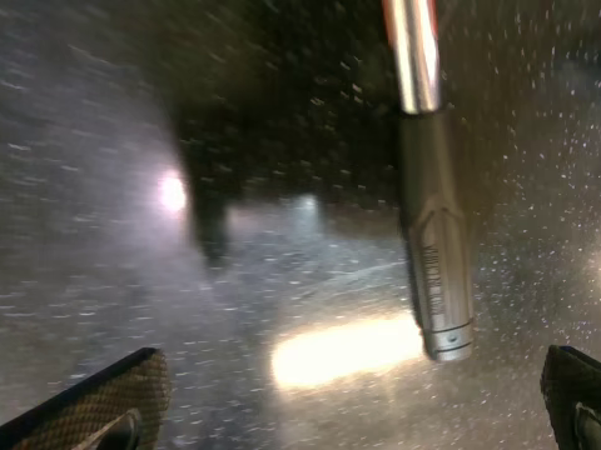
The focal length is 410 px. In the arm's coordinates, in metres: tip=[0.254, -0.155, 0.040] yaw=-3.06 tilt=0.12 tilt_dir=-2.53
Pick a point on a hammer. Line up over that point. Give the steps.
Hammer: at (433, 238)
Where the gripper would land: (346, 269)
Error right in the picture ≈ 0.026 m
Error up in the picture ≈ 0.013 m
Picture right, in the arm's axes = (cos(yaw), sin(yaw)) = (cos(-3.06), sin(-3.06)) = (-0.997, -0.082)
Picture up, in the arm's axes = (-sin(yaw), cos(yaw)) = (0.082, -0.997)
Move = error right × picture right + error up × picture up = 0.026 × (-0.997, -0.082) + 0.013 × (0.082, -0.997) = (-0.025, -0.015) m
New position = tip + move = (0.254, -0.155) + (-0.025, -0.015) = (0.229, -0.170) m
Length of the move = √((-0.025)² + (-0.015)²) = 0.029 m
Lined up already (within 0.02 m)? 0.029 ≥ 0.02, so no
